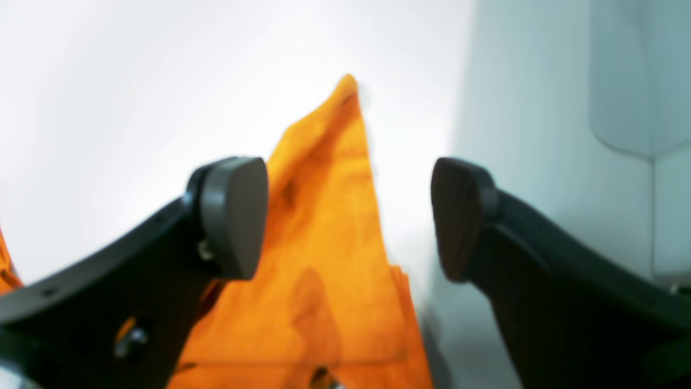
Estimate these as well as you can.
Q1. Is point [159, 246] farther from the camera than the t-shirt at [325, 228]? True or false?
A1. false

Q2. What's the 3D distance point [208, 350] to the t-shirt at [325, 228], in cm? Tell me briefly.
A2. Between point [208, 350] and the t-shirt at [325, 228], the distance is 12.3 cm.

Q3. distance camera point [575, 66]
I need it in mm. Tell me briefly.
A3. Seen from the camera, point [575, 66] lies at a depth of 278 mm.

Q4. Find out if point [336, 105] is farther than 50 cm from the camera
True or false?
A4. false

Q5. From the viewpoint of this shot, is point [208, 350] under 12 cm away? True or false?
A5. false

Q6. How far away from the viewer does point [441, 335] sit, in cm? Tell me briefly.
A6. The estimated depth of point [441, 335] from the camera is 22.2 cm.

